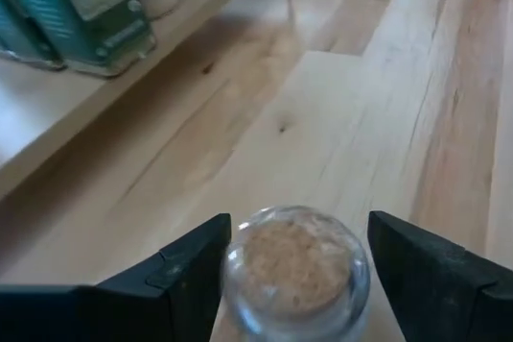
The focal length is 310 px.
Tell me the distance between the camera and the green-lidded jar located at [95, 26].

Approximately 15.5 centimeters

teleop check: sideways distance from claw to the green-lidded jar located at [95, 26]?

Left: 9.8 centimeters

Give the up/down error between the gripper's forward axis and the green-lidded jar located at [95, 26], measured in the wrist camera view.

Up: 7.1 centimeters

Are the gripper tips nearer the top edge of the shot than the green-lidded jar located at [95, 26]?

No

